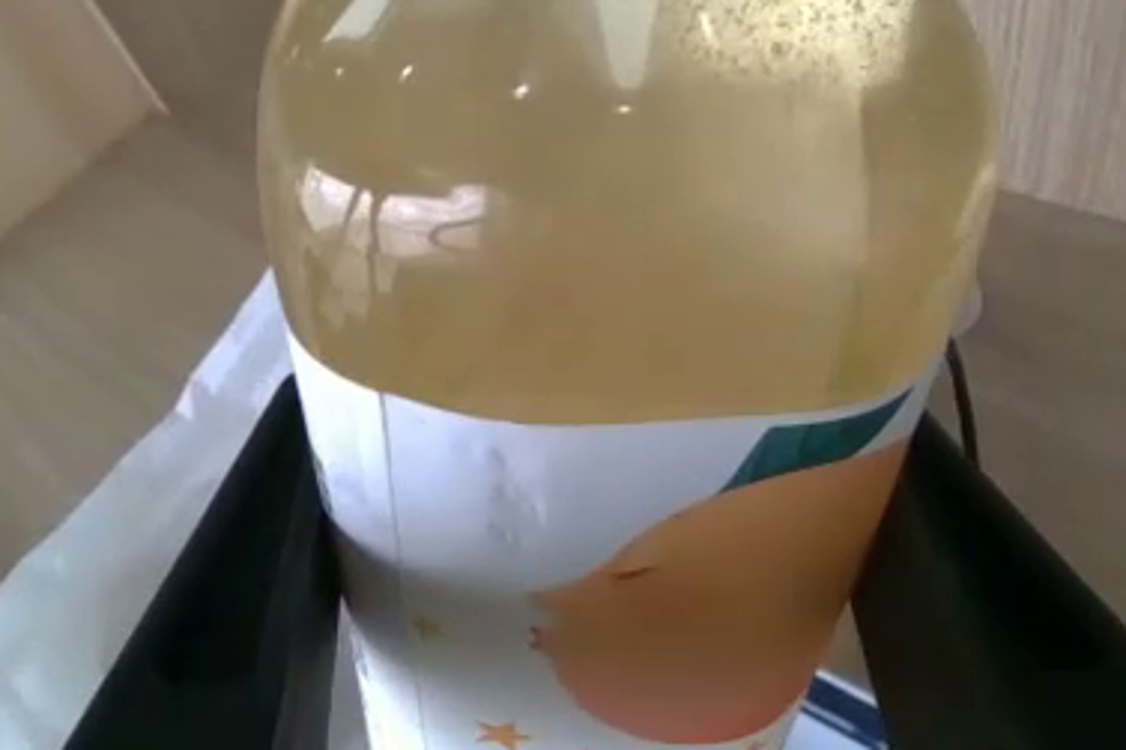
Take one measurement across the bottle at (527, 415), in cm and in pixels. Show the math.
Actual size ≈ 5.4 cm
Edge pixels: (309, 415), (918, 415)
Size in the image = 918 − 309 = 609 px
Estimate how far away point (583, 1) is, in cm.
7.1
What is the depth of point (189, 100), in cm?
74.3
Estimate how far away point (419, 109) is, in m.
0.07
